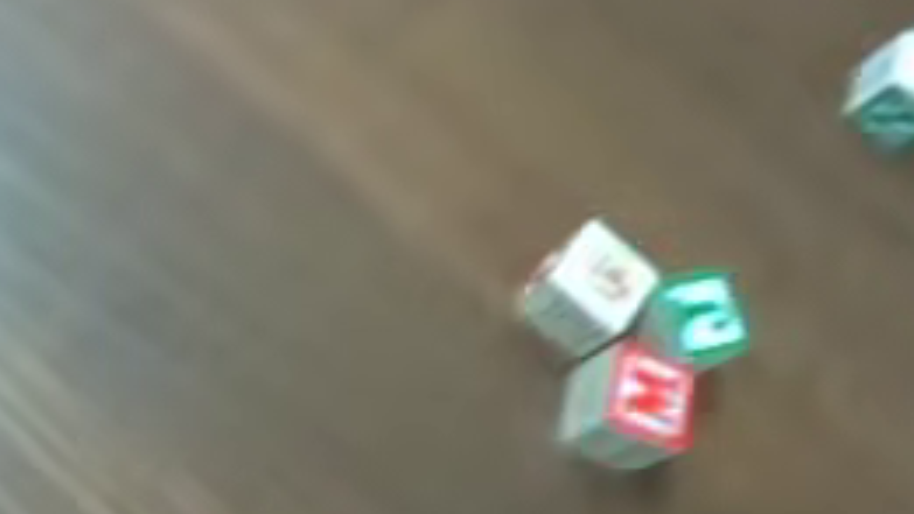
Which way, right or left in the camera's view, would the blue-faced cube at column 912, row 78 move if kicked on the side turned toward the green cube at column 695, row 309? Right
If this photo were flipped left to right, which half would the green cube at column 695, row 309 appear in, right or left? Left
